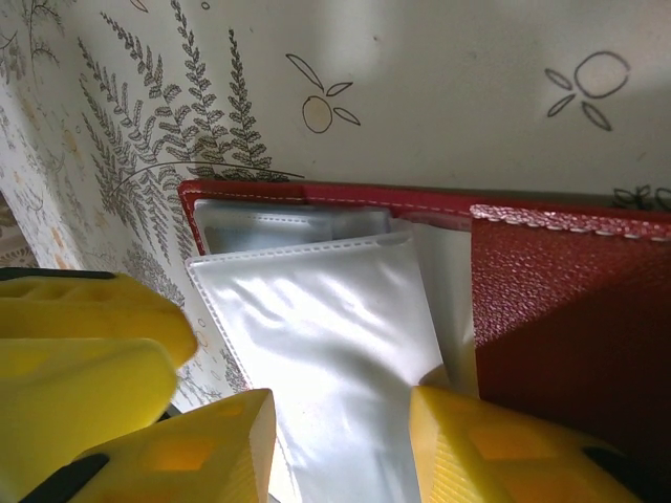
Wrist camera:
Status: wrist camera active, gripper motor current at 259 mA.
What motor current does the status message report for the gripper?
The reported gripper motor current is 259 mA.
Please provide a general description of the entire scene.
An open, stitched red holder with clear plastic sleeves lies on a pale surface decorated with drawings of plants and round fruit. Yellow gripper fingers with black parts extend into view from the left and the bottom. Light reflects off the plastic, while part of the holder lies in shadow.
What direction, left or right, puts the gripper in line with the red cover at pixel (565, 314)?
Right, that's it.
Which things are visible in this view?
A red holder, clear plastic sleeves, yellow gripper fingers, a patterned surface
Camera frame question: should the TCP go up or down to point at the red cover at pixel (565, 314)?
Up, in the image.
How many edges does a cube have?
Twelve edges
How far to go forward till I'm level with the pale leaf at pixel (336, 357)?
About 12 mm, forward only.
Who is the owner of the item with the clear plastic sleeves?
The photo cannot show that.
